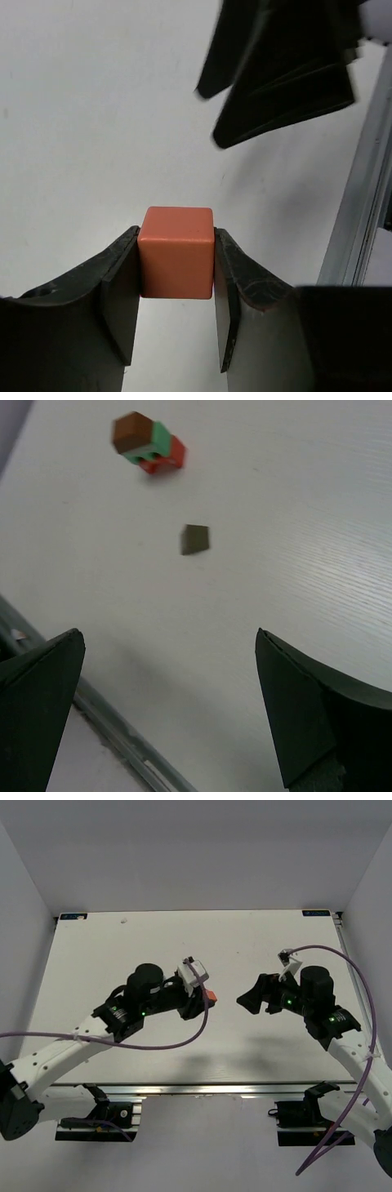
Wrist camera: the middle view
Distance the end effector must still advance to come level with the brown block at [195, 538]?
~21.3 cm.
The brown block at [195, 538] sits on which side of the fingers, left or right?
Right.
